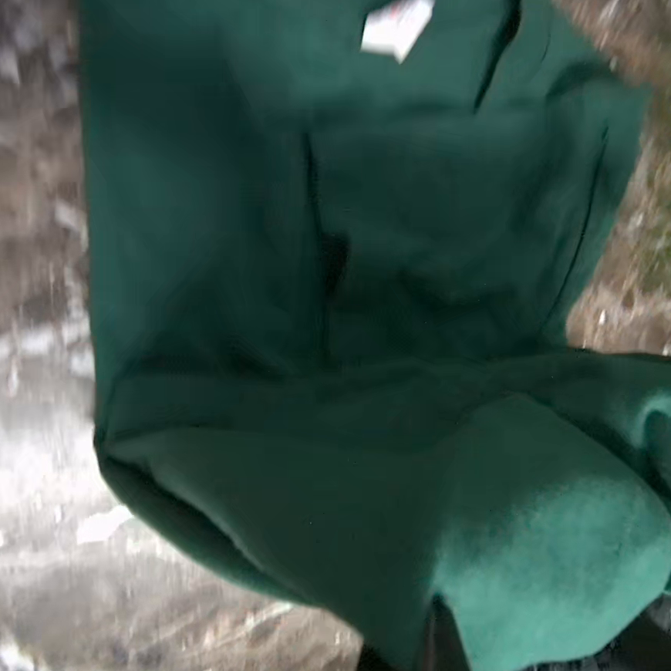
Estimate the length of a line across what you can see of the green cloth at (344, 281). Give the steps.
Physical span ≈ 33.6 cm
Opposite edges: (98, 451), (627, 87)
Span in pixels = √((627 - 98)² + (451 - 87)²) = 642 px
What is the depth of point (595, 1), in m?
0.303
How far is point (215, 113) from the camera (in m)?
0.209
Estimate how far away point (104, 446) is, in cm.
20.6
